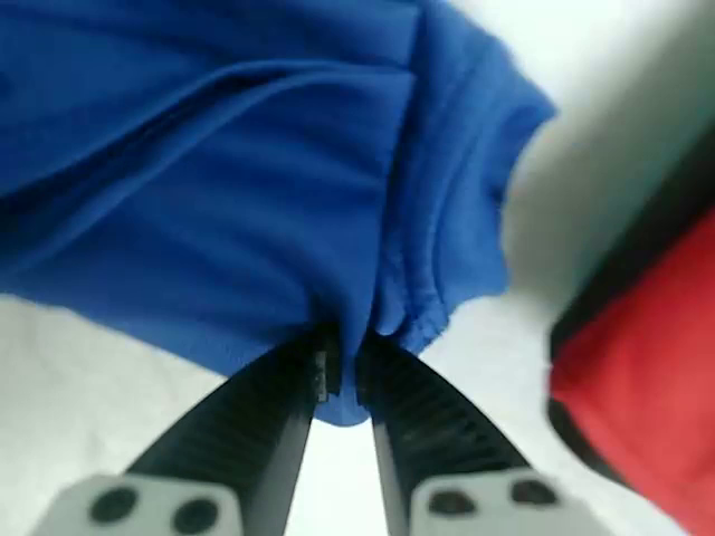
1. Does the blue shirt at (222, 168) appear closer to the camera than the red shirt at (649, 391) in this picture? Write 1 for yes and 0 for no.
0
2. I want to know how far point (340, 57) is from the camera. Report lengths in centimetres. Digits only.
12.2
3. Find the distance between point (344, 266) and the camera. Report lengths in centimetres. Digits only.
13.4
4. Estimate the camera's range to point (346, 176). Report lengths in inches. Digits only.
5.2
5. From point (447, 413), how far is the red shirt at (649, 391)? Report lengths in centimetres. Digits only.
3.9
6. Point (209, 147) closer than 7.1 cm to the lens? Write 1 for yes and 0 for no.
0
